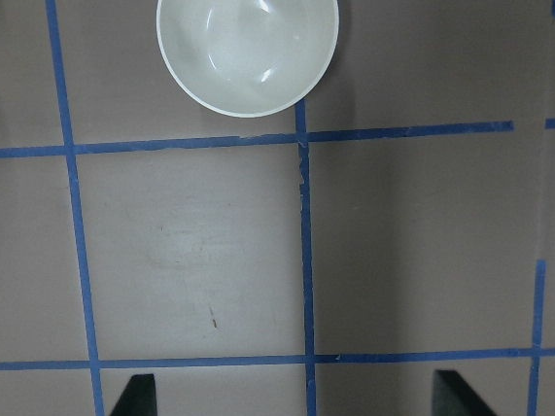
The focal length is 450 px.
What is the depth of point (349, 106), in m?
0.444
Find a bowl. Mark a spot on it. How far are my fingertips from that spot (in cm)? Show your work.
Where the fingertips would meet: at (291, 381), depth ≈ 16.0 cm
Bowl: at (246, 48), depth ≈ 43.6 cm
Forward = object depth − fingertip depth = 43.6 − 16.0 = 27.6 cm
Right of the fingertips ≈ -2.2 cm
Down from the fingertips ≈ -22.4 cm
Distance = √(forward² + right² + down²) = √(27.6² + (-2.2)² + (-22.4)²) = 35.6 cm
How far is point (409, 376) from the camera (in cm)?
49.1
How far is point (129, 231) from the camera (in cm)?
47.6
